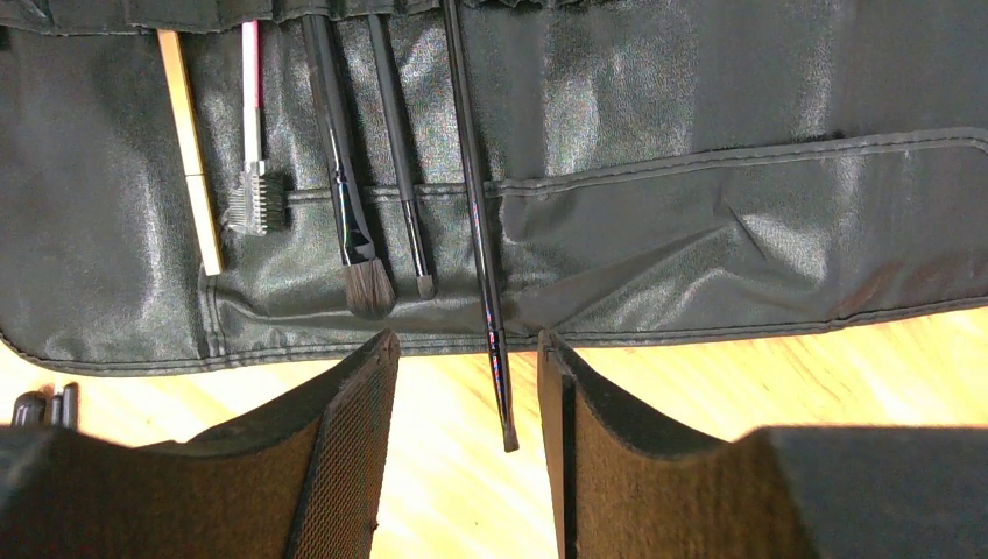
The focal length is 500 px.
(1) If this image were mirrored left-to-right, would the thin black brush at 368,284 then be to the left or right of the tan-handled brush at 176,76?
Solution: Left
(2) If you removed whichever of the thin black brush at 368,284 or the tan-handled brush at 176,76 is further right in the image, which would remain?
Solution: The tan-handled brush
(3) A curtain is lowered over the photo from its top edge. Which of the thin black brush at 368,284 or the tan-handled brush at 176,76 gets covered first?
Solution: The tan-handled brush
